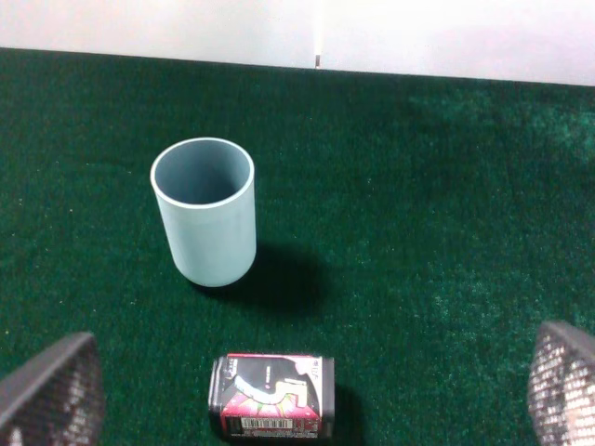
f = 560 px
Need depth of the point at [503, 105] from the camera. A rough figure will do. Spell it out.
Answer: Six hundred fifteen millimetres
What depth does the camera see the black box @ [271, 394] at? A rough figure will do. Spell it out.
Answer: Three hundred forty-nine millimetres
Given the point at [112, 295] and the cup @ [205, 223], return the one farther from the camera.
Answer: The point at [112, 295]
